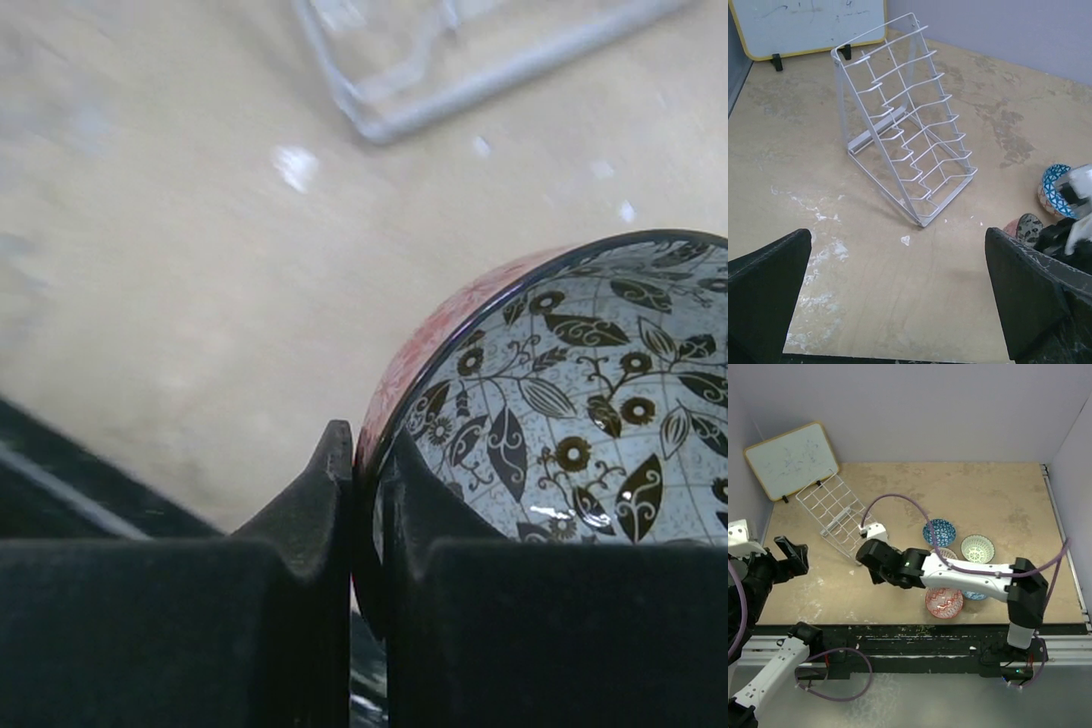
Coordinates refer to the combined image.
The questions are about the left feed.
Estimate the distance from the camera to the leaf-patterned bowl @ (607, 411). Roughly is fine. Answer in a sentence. The camera is separated from the leaf-patterned bowl @ (607, 411) by 16 cm.
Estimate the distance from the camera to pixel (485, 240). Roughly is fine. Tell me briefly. The camera is separated from pixel (485, 240) by 27 cm.
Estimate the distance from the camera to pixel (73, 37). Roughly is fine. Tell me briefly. The camera is separated from pixel (73, 37) by 29 cm.
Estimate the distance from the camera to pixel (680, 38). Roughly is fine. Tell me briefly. The camera is separated from pixel (680, 38) by 25 cm.
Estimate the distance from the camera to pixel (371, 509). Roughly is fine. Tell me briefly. The camera is separated from pixel (371, 509) by 11 cm.
